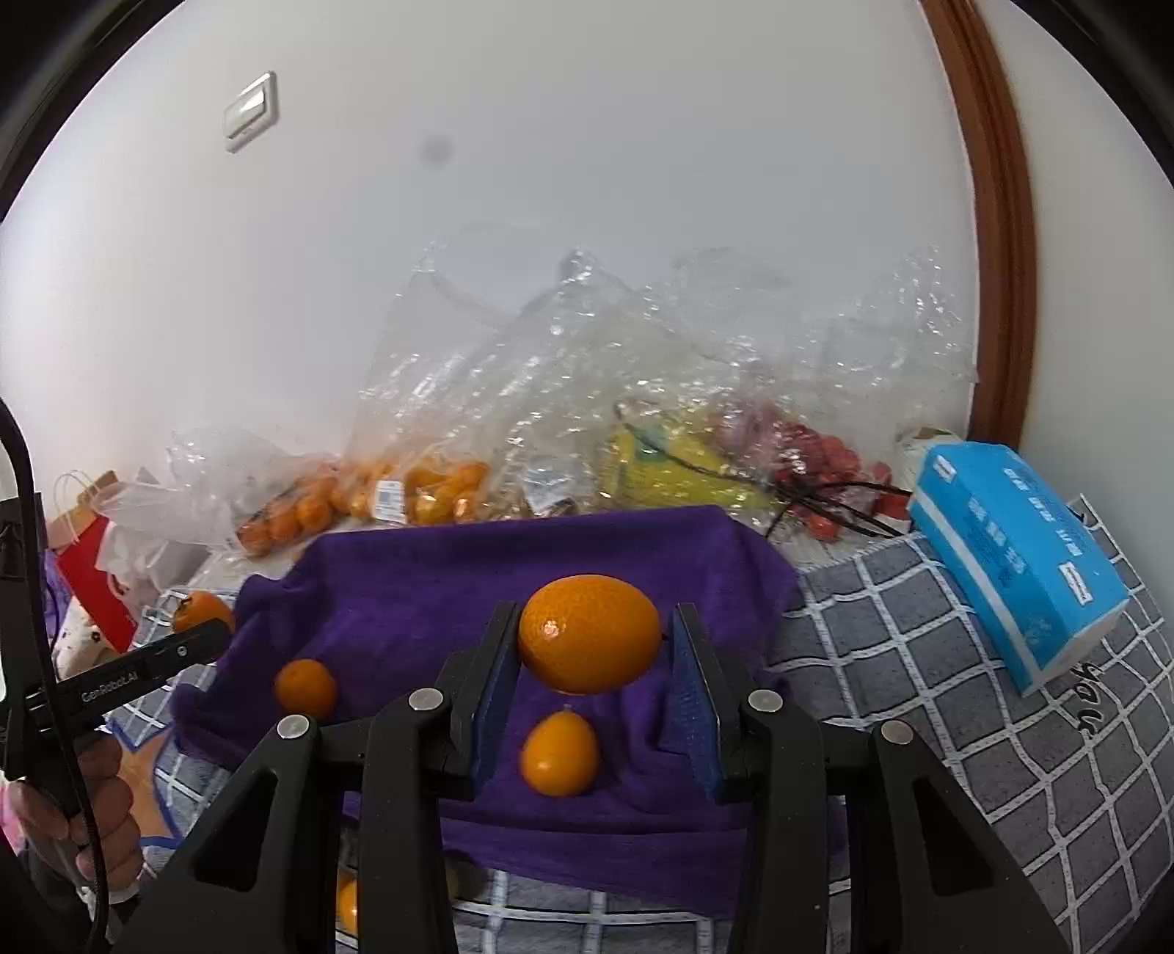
toward the towel @ [381, 604], the camera-relative depth direction for the orange @ [588, 634]: farther
compared to the orange @ [588, 634], the towel @ [381, 604] is more to the left in this shot.
